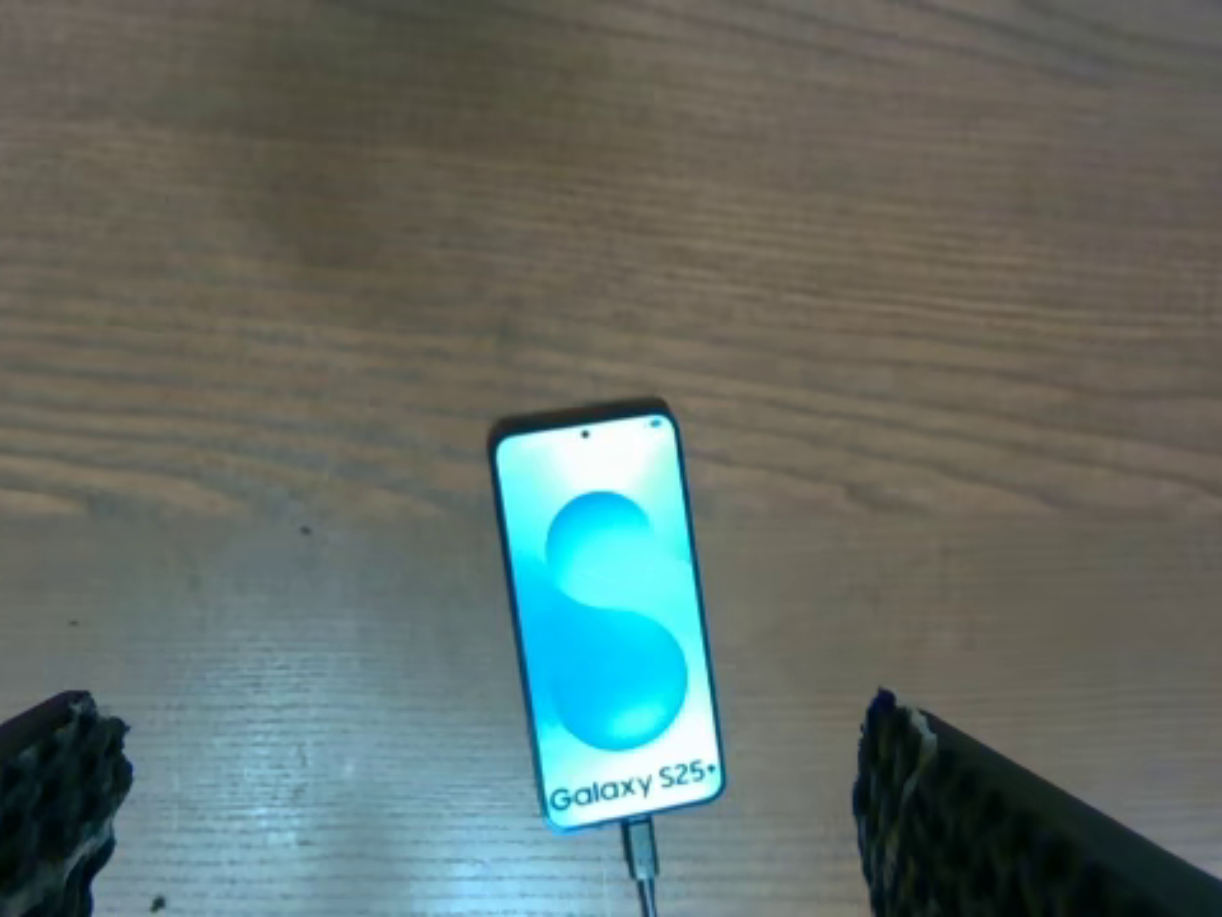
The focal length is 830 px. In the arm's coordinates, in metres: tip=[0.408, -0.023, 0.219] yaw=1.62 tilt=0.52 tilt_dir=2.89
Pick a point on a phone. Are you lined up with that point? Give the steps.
Phone: at (602, 569)
Where the gripper would land: (397, 566)
Gap right in the picture ≈ 0.077 m
Gap up in the picture ≈ 0.000 m
Picture right, in the arm's axes = (cos(yaw), sin(yaw)) = (cos(1.62), sin(1.62)) = (-0.049, 0.999)
Picture up, in the arm's axes = (-sin(yaw), cos(yaw)) = (-0.999, -0.049)
Move = gap right · picture right + gap up · picture up = 0.077 · (-0.049, 0.999) + 0.000 · (-0.999, -0.049) = (-0.004, 0.077) m
Target = tip + move = (0.408, -0.023) + (-0.004, 0.077) = (0.404, 0.054) m
Length of the move = √((-0.004)² + 0.077²) = 0.077 m
Lined up (within 0.02 m)? 0.077 ≥ 0.02, so no
